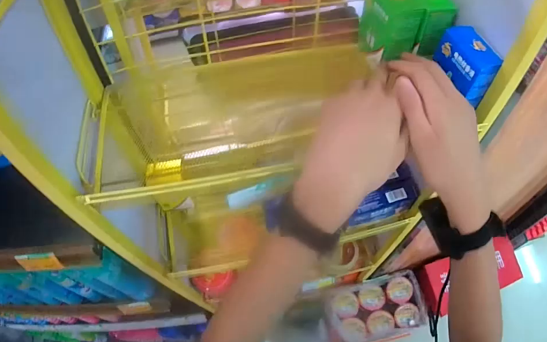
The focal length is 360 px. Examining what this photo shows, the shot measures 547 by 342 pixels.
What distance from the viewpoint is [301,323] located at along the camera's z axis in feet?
4.232

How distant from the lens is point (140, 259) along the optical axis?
19.78 inches

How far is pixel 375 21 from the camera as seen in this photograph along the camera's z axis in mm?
385

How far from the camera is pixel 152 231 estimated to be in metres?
0.630

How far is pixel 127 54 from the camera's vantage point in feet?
1.880

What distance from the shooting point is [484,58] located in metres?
0.310

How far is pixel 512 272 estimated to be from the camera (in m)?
1.066

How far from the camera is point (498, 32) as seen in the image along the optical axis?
1.000 ft

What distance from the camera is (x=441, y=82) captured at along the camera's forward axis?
30.8 cm
